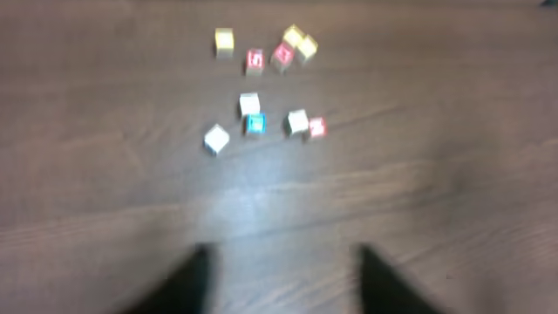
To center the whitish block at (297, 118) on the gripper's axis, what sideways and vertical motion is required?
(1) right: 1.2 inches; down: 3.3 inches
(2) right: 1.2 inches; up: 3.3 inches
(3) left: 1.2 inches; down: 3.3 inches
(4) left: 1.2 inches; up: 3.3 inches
(1) right: 1.2 inches; down: 3.3 inches
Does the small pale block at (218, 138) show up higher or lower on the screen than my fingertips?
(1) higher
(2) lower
(1) higher
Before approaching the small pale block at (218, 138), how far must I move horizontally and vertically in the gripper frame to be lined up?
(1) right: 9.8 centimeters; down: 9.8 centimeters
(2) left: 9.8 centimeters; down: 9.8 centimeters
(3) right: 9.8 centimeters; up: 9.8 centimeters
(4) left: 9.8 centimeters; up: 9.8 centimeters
(2) left: 9.8 centimeters; down: 9.8 centimeters
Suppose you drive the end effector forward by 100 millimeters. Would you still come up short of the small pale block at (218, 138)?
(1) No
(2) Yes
(2) Yes
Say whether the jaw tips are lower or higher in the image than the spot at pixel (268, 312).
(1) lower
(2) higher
(2) higher
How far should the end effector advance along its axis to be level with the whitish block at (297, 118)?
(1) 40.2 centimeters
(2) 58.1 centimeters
(1) 40.2 centimeters
